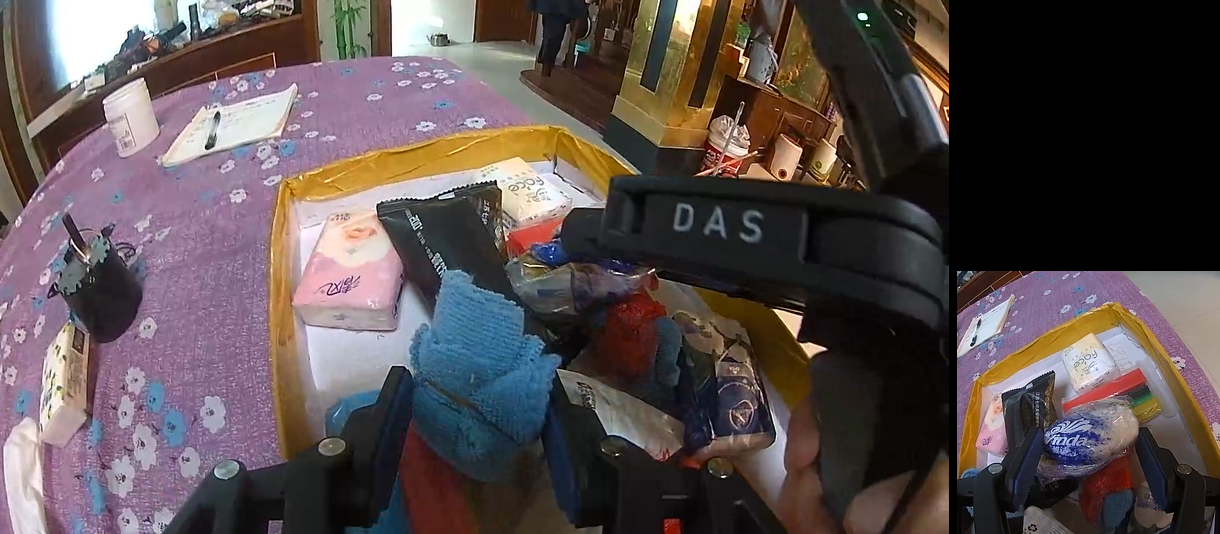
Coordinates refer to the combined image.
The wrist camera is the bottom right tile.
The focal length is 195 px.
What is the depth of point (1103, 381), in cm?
18.9
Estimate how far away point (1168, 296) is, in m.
1.451
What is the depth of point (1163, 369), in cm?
15.8
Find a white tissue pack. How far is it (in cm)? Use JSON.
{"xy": [1088, 362], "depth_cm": 20.2}
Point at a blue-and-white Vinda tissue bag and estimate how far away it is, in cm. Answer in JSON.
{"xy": [1091, 438], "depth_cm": 10.7}
